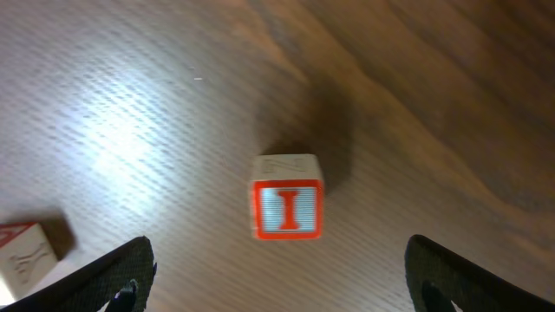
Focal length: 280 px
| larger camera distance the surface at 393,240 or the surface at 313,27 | the surface at 393,240 |
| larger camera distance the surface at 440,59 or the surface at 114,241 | the surface at 114,241 |
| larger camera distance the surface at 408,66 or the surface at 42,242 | the surface at 42,242 |
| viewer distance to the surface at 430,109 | 13.4cm |
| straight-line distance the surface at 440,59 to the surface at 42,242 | 23.4cm |
